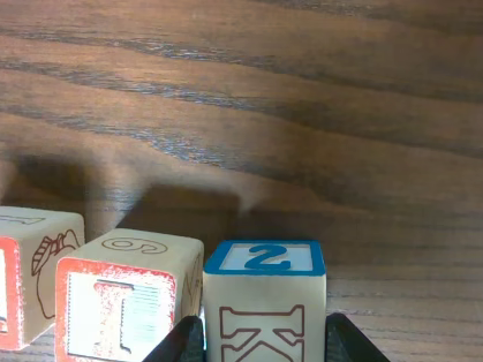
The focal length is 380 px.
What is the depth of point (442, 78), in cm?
10.3
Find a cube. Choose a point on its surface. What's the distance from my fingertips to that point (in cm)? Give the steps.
Where the fingertips would meet: at (258, 343), depth ≈ 9.5 cm
Cube: at (264, 274), depth ≈ 8.8 cm
Ahead = object depth − fingertip depth = 8.8 − 9.5 = -0.7 cm
Right of the fingertips ≈ 0.1 cm
Down from the fingertips ≈ -1.9 cm
Straight-line distance = √(ahead² + right² + down²) = √((-0.7)² + 0.1² + (-1.9)²) = 2.0 cm
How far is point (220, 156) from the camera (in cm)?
11.2
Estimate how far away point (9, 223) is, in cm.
10.0
